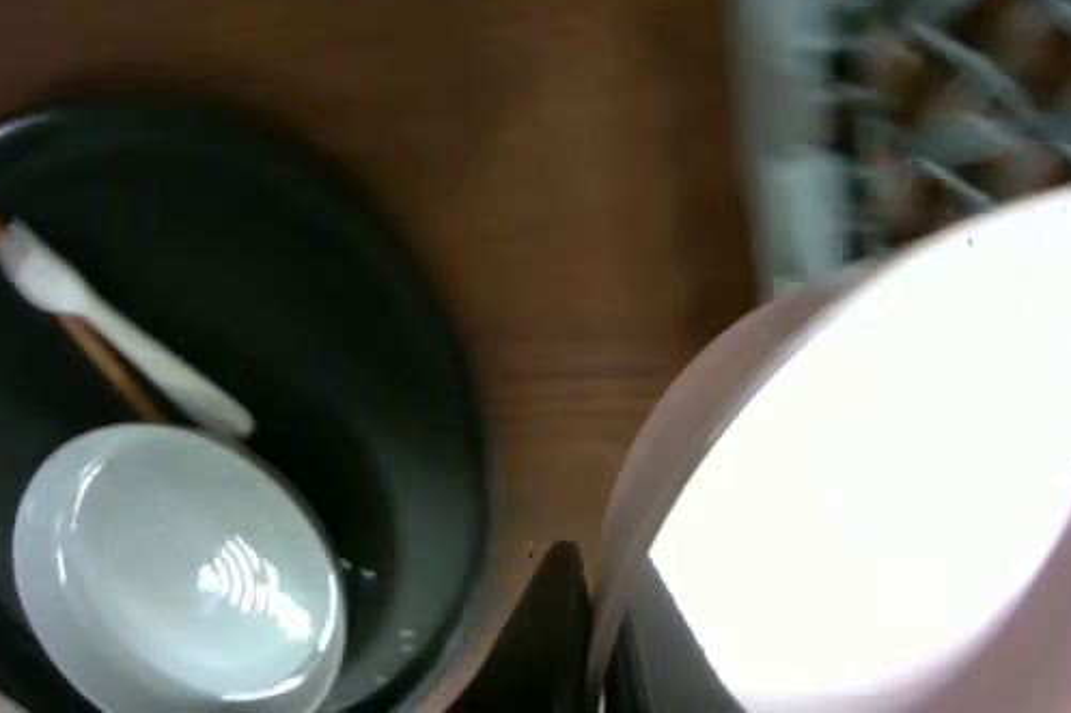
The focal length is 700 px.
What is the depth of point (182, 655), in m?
0.39
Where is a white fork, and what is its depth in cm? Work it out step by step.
Position in the image: (52, 285)
Edge pixels: (1, 241), (238, 438)
Size in pixels = sqrt((238 - 1)^2 + (438 - 241)^2) = 308 px
Physical size: about 15.8 cm
Depth = focal length * physical size / size in pixels = 700 * 15.8 / 308 = 35.9 cm
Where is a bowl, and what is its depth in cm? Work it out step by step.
Position in the image: (173, 558)
Edge pixels: (14, 568), (335, 568)
Size in pixels = 335 - 14 = 321 px
Physical size: about 17.3 cm
Depth = focal length * physical size / size in pixels = 700 * 17.3 / 321 = 37.7 cm
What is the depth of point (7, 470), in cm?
38.4
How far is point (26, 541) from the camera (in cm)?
36.6
